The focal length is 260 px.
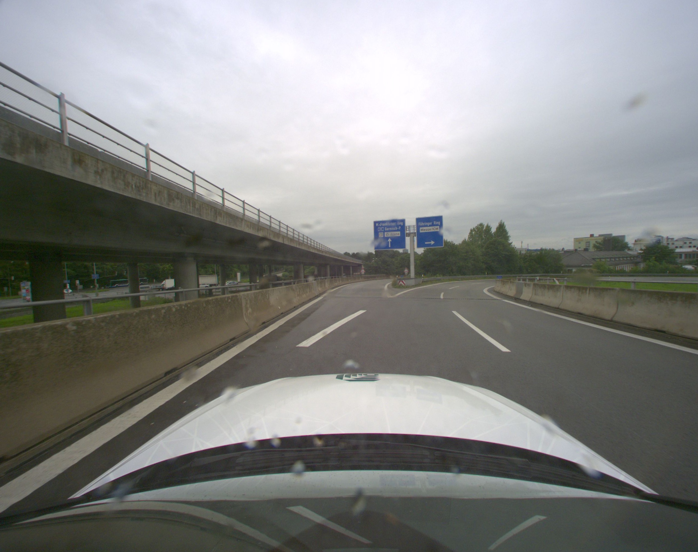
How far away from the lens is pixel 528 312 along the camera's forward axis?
10.3 meters

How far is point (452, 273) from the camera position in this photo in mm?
49993

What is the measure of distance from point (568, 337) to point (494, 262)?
59.8 meters

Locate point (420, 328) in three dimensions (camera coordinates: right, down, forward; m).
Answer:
(1.88, 1.50, 7.37)

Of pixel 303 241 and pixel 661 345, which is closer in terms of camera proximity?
pixel 661 345

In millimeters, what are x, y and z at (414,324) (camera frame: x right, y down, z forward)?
(1853, 1501, 7989)

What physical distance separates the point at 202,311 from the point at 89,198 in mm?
5957

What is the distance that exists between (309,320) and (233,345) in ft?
11.2

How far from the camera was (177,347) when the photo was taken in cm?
435

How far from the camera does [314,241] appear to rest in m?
37.9

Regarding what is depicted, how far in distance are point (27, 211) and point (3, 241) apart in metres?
1.15

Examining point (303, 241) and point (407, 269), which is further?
point (407, 269)

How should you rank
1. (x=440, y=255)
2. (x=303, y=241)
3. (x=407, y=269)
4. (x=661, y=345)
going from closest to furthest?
(x=661, y=345) < (x=303, y=241) < (x=440, y=255) < (x=407, y=269)

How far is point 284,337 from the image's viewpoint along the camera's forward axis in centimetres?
657

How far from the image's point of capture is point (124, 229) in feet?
35.6

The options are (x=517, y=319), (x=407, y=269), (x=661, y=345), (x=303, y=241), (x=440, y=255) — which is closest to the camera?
(x=661, y=345)

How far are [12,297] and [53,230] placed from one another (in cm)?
10652

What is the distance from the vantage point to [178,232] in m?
12.2

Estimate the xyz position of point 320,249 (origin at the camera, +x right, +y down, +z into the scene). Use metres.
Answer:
(-5.50, -3.98, 42.43)

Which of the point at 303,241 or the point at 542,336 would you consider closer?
the point at 542,336

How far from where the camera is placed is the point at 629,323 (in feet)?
24.0

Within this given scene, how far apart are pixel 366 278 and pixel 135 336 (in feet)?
179

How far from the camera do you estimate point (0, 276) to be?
77.8 metres
